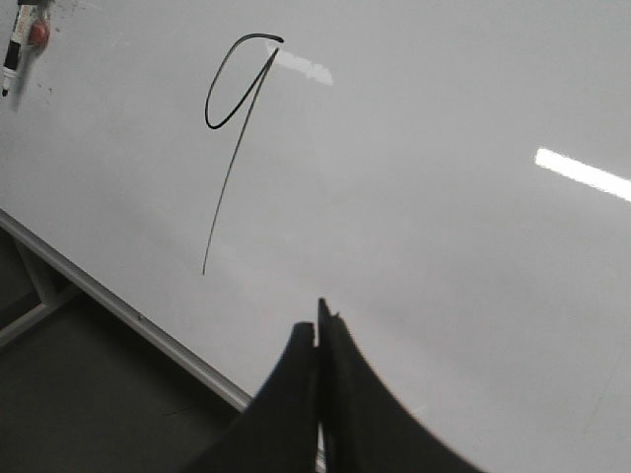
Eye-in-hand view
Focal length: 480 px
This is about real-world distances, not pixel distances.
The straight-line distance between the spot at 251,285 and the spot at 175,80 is 20cm.
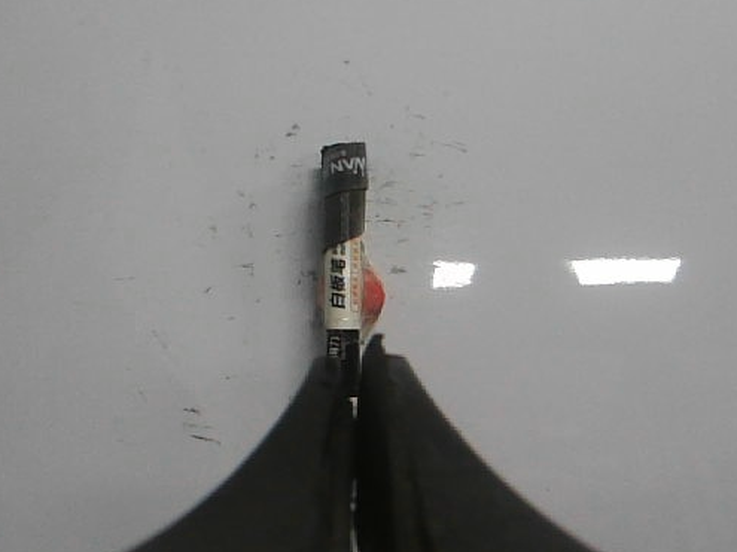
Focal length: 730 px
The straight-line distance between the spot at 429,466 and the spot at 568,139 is 28cm.
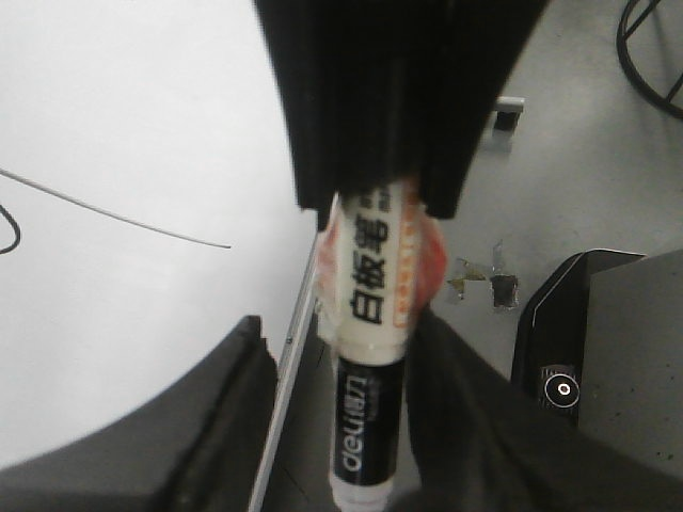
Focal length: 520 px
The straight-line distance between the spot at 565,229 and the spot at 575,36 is 50cm.
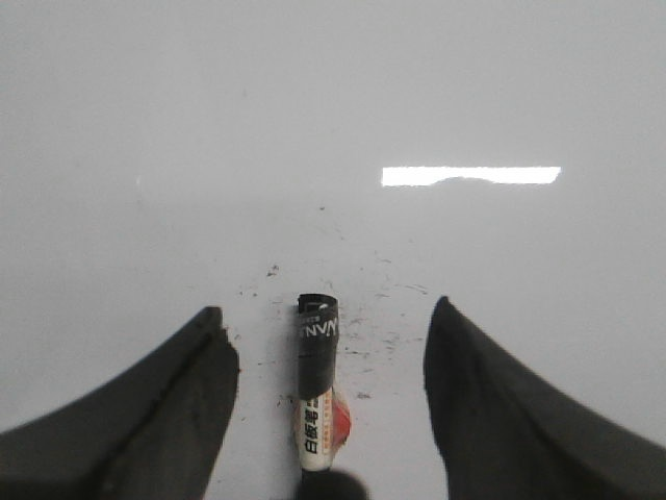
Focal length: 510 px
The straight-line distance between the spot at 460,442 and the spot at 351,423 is 18cm.
